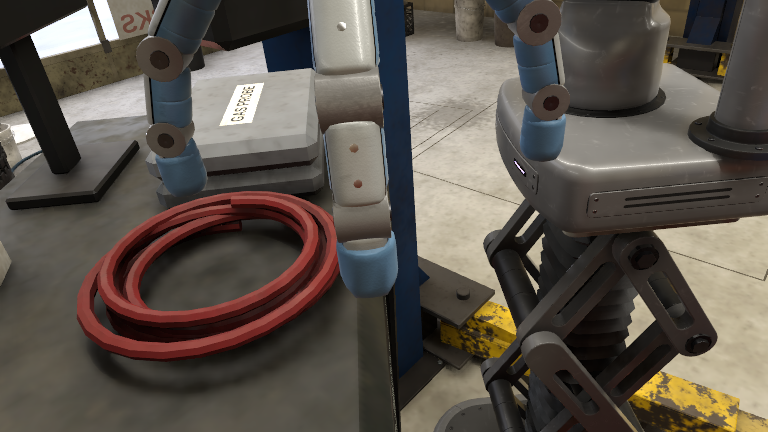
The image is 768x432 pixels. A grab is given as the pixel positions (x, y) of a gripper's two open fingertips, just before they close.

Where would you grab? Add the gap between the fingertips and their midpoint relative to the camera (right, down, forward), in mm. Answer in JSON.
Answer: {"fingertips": [[71, 329], [160, 301]], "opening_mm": 65, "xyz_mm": [-206, 76, 418]}

